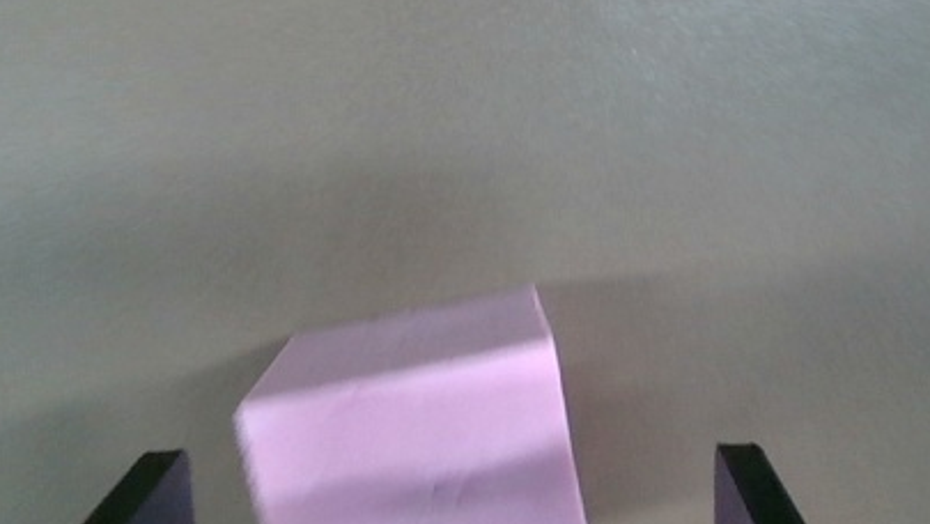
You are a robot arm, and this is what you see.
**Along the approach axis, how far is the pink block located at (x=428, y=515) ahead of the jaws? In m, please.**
0.008 metres

